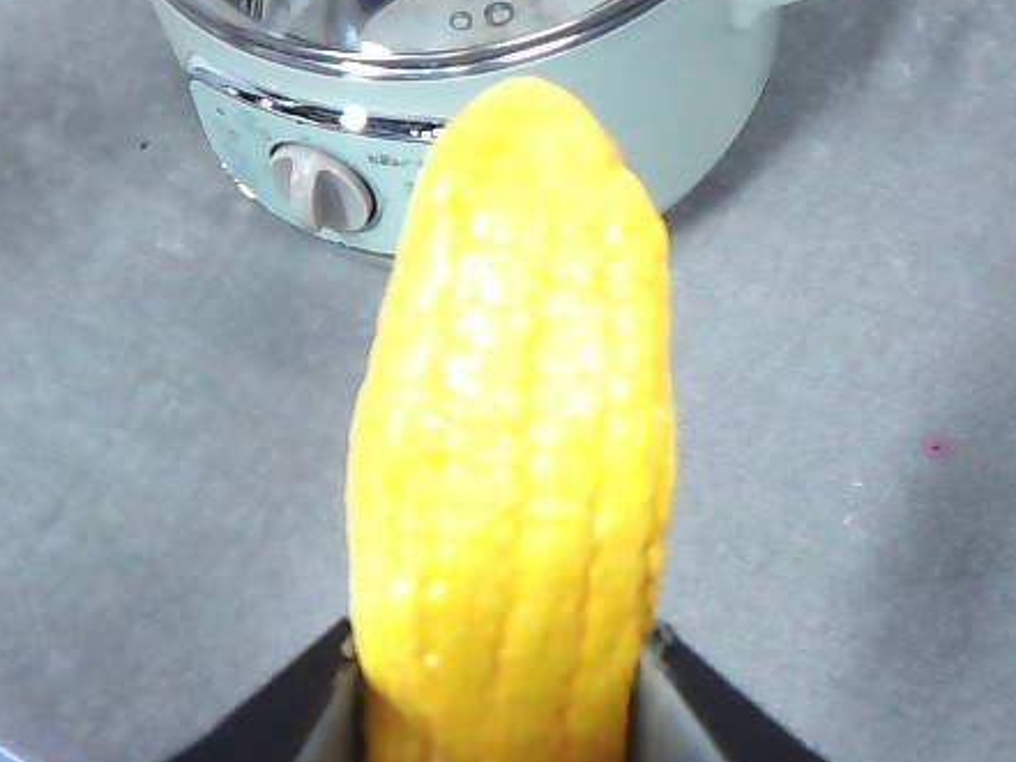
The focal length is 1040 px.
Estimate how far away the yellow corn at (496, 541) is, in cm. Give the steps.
Physical span: about 3.3 cm
Edges: (349, 534), (662, 550)
Span in pixels = sqrt((662 - 349)^2 + (550 - 534)^2) = 313 px
Distance = focal length * physical span / span in pixels = 1040 * 3.3 / 313 = 11.0 cm
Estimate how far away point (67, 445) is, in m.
0.432
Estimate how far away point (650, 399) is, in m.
0.108
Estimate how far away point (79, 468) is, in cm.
42.8
